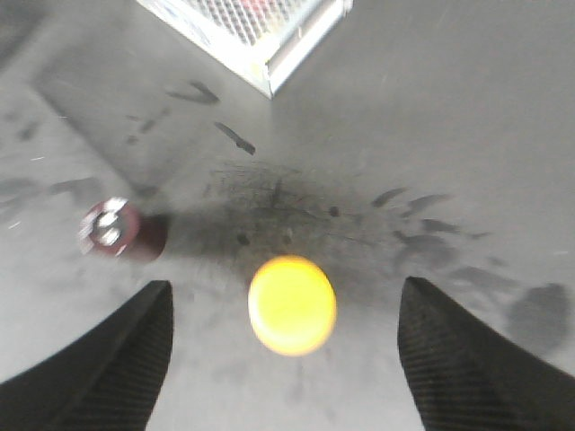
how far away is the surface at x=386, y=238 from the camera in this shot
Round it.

28 centimeters

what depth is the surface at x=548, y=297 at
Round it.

27 centimeters

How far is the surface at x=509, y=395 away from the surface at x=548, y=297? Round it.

24 centimeters

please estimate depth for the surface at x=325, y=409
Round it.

26 centimeters

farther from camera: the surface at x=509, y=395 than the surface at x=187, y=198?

no

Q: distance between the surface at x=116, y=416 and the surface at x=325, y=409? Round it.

20 centimeters

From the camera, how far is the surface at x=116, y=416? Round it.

8 centimeters

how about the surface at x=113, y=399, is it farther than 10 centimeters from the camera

no

